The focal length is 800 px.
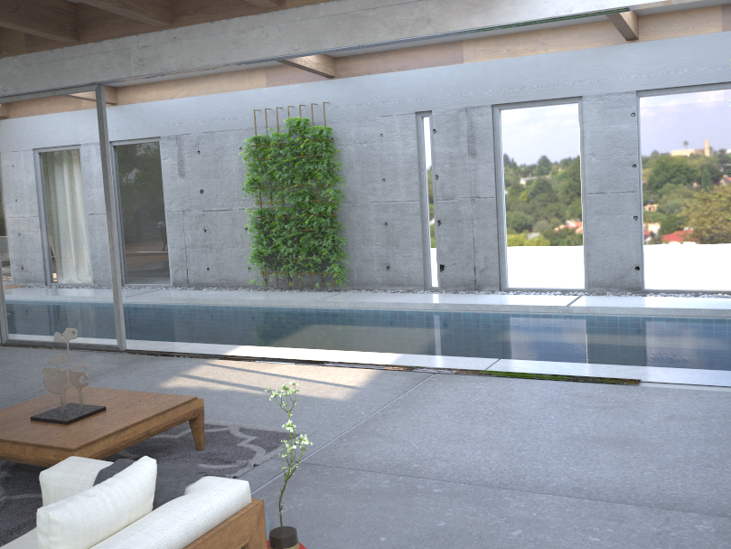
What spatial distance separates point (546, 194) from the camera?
34.0 feet

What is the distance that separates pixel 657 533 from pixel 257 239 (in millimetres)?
9113

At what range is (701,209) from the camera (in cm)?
953

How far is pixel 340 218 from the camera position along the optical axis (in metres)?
11.7

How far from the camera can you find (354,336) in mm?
8684

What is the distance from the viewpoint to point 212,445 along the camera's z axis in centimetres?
515

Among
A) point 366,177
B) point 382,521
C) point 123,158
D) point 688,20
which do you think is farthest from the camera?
point 123,158

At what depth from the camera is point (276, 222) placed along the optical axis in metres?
11.9

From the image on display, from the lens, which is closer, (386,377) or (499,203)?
(386,377)

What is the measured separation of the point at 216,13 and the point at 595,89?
4.99 meters

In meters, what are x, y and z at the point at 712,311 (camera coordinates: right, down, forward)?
(3.75, 0.40, 8.65)

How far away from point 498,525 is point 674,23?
7645 millimetres

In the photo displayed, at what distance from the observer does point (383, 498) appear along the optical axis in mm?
4155

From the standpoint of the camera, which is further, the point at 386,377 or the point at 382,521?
the point at 386,377

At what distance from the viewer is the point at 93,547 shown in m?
2.64

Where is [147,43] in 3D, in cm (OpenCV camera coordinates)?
(-205, -217, 749)

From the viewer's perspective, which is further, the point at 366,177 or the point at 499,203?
the point at 366,177

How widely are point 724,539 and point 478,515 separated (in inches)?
42.7

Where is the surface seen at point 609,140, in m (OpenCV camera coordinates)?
(3.02, -1.65, 9.83)

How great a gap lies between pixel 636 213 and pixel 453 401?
5084 mm

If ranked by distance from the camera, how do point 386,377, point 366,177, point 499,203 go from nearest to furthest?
point 386,377, point 499,203, point 366,177

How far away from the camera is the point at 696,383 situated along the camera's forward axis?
591cm

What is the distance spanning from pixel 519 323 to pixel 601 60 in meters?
3.50
